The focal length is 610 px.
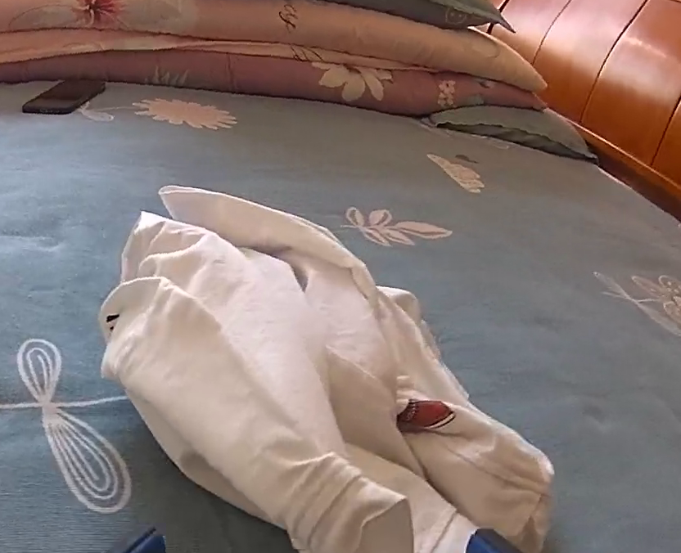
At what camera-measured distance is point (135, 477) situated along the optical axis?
277mm

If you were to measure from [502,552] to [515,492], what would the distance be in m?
0.158

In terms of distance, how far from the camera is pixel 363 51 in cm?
111.2

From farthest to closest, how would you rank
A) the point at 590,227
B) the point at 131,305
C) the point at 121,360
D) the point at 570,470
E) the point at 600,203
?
the point at 600,203, the point at 590,227, the point at 570,470, the point at 131,305, the point at 121,360

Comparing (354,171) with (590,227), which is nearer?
(354,171)

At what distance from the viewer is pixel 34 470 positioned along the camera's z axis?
263 mm

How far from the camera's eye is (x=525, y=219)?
0.778 metres

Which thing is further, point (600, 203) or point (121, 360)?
point (600, 203)

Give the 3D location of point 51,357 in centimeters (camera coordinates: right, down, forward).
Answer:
(-17.4, 4.3, 33.6)

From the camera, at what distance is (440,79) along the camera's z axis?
1189 millimetres

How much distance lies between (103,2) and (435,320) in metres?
0.791

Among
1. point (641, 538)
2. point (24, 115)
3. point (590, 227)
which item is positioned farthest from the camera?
point (590, 227)

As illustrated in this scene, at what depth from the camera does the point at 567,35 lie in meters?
1.457

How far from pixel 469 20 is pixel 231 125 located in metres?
0.625

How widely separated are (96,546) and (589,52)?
1.515 metres

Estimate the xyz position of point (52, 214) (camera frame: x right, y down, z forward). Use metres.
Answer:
(-0.248, -0.062, 0.492)

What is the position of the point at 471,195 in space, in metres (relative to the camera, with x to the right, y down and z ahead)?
(0.175, -0.113, 0.806)

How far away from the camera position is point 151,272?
322mm

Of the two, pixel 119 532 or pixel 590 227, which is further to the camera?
pixel 590 227

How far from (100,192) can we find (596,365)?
1.576 feet

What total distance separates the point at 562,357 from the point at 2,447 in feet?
1.387

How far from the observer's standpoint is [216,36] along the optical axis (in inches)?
39.17

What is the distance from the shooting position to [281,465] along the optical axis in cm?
19.3
